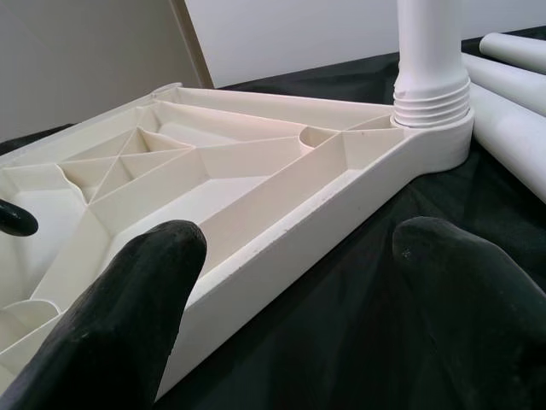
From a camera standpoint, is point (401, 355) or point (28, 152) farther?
point (28, 152)

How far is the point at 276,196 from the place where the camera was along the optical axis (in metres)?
0.215

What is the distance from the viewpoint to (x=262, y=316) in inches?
6.69

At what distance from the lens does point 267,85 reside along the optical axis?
1.627 ft

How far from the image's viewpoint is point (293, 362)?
0.477 feet

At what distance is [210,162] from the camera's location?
0.941ft

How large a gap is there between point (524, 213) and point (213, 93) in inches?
12.53

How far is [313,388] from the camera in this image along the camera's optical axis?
0.440 ft

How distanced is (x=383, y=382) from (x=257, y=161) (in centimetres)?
18.0

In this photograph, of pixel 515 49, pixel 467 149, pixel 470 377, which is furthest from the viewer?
pixel 515 49

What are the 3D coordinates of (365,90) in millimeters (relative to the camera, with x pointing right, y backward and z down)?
(108, -399, -130)

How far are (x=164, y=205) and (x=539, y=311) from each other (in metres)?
0.257

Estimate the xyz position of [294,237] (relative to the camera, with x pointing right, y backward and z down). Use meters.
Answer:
(0.011, -0.173, 0.018)

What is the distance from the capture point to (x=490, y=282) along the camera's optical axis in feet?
0.212

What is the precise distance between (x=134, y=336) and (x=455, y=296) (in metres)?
0.063

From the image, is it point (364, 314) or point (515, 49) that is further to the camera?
point (515, 49)

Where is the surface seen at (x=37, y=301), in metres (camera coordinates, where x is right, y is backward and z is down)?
(-0.114, -0.166, 0.049)

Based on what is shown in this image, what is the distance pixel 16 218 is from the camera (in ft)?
0.650

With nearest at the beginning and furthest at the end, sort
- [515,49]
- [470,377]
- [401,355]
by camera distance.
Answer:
[470,377]
[401,355]
[515,49]

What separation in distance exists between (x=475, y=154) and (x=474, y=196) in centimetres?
4.5

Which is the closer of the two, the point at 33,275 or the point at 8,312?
the point at 8,312

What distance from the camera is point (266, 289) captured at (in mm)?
170

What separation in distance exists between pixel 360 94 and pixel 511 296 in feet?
1.189
